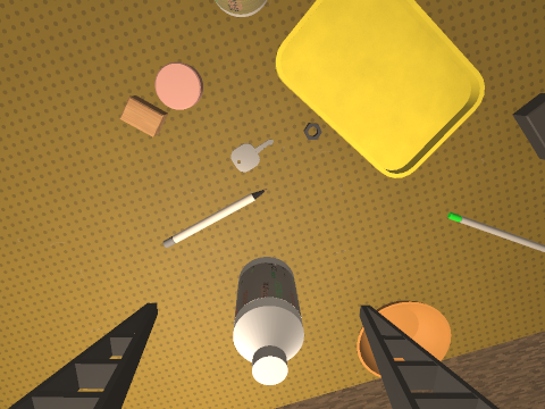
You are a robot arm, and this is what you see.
distance from the pen @ x=212, y=218 to pixel x=58, y=180? I need it in metres. Reply in plain English.
Answer:
A straight line from the pen @ x=212, y=218 to pixel x=58, y=180 would be 0.171 metres long.
Range to the bowl @ x=414, y=325? I need it in metres. Reply in plain English.
Answer:
Along the camera's viewing axis, the bowl @ x=414, y=325 is 0.466 metres out.
What's the camera depth reading for the nut @ x=312, y=136? I need it in metres. Reply in plain English.
Answer:
The distance from the camera to the nut @ x=312, y=136 comes out to 0.381 metres.
Give an estimate of the distance between the block @ x=143, y=115 and the key @ x=248, y=156. I need it in metres. Reply in plain English.
Answer:
A straight line from the block @ x=143, y=115 to the key @ x=248, y=156 would be 0.111 metres long.
I'd like to know the distance between the nut @ x=312, y=136 and the bottle @ x=267, y=318. I need it in metres. Reply in plain English.
Answer:
Taking depth into account, the nut @ x=312, y=136 and the bottle @ x=267, y=318 are 0.186 metres apart.
I want to know how far the pen @ x=212, y=218 is from the camera. I need it in metres. Reply in plain English.
Answer:
The camera depth at the pen @ x=212, y=218 is 0.405 metres.
What depth would a depth sensor at the camera report for the bottle @ x=267, y=318? I need it in metres. Reply in plain English.
Answer:
The bottle @ x=267, y=318 lies at roughly 0.331 metres from the camera.
Depth to the cylinder @ x=178, y=85, please. I need it in metres. Reply in plain English.
Answer:
Looking through the camera, the cylinder @ x=178, y=85 is about 0.349 metres away.
